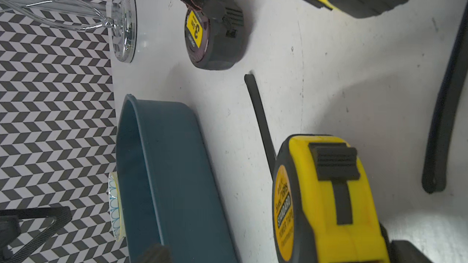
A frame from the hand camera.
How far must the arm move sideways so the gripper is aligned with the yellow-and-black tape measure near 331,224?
Relative to the jaws, the side-to-side position of the yellow-and-black tape measure near 331,224 is 1.8 cm right.
